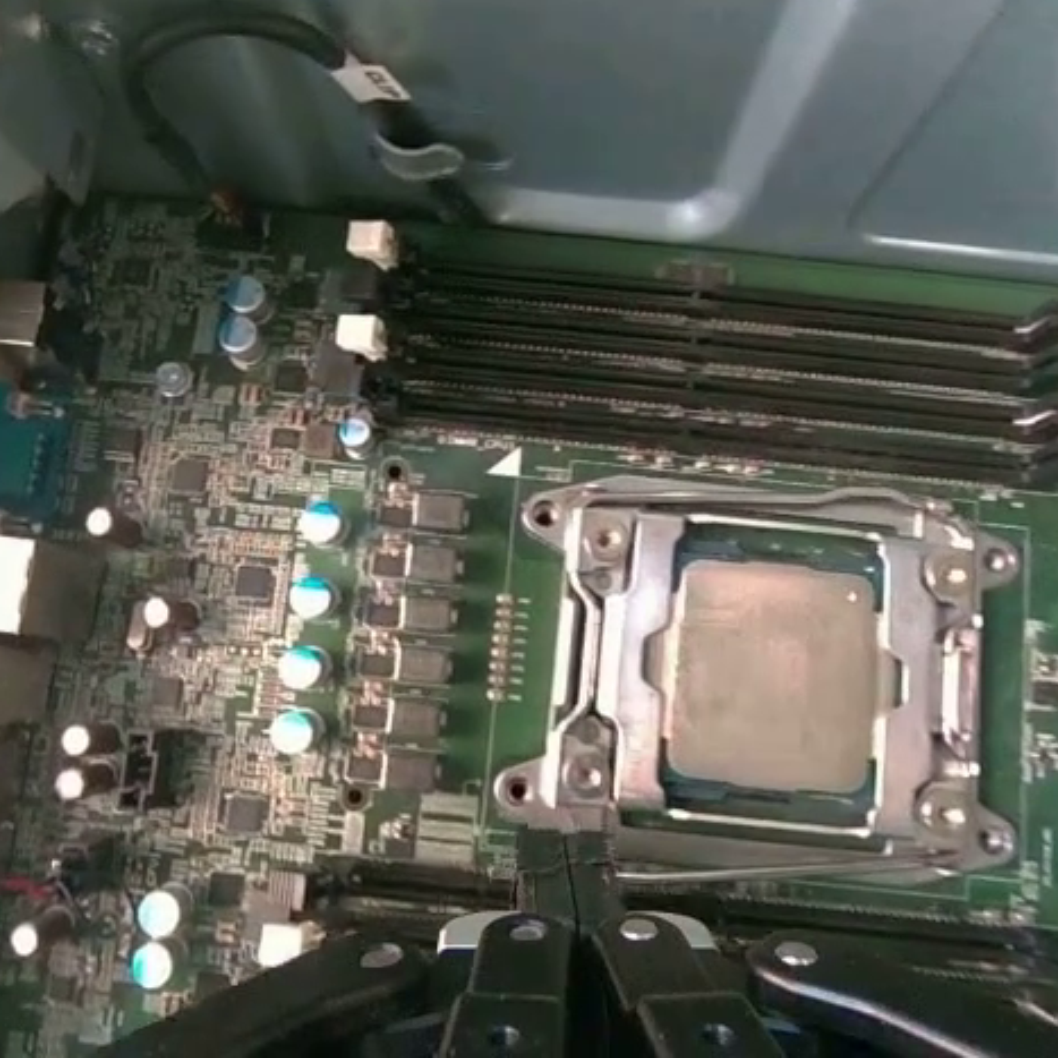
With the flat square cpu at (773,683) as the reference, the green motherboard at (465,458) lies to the left in the picture.
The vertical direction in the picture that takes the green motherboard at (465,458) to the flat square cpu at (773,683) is down.
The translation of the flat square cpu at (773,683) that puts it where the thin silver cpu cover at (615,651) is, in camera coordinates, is 1.2 inches left, 0.2 inches up and 0.1 inches forward.
